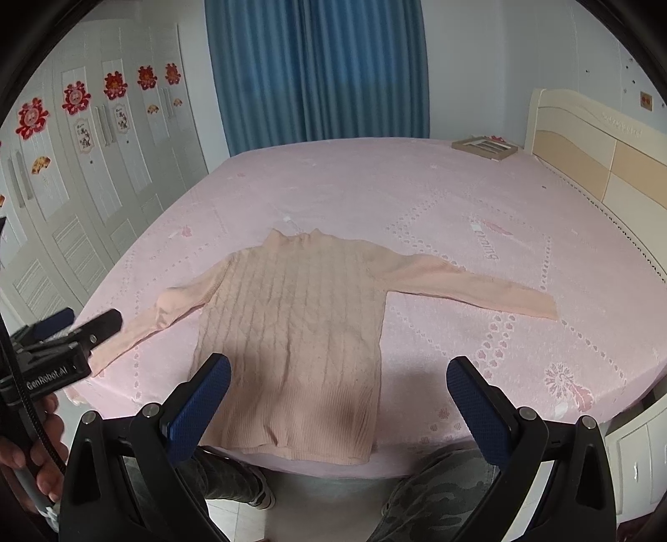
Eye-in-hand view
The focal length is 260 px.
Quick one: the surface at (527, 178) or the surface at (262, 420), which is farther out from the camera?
The surface at (527, 178)
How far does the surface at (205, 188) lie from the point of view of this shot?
1.170 m
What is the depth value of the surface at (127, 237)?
1.404 m
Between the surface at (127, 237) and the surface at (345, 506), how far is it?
2.053 m
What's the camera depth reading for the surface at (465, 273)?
0.509 m
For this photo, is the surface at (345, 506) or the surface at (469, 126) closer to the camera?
The surface at (345, 506)
